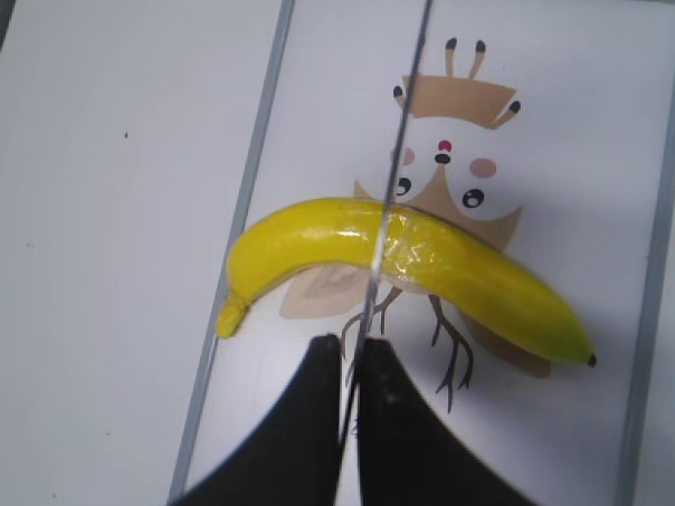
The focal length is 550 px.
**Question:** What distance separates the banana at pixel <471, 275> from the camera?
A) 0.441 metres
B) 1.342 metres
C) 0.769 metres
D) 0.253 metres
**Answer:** D)

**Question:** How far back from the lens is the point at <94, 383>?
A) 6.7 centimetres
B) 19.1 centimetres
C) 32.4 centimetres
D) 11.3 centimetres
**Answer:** C)

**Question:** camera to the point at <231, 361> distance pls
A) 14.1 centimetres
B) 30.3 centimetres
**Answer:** B)

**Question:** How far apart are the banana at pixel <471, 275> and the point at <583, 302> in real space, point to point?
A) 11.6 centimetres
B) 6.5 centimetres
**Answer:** B)

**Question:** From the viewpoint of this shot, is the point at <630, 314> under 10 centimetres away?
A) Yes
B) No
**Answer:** B)

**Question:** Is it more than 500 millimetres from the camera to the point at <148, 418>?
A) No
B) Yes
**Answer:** A)

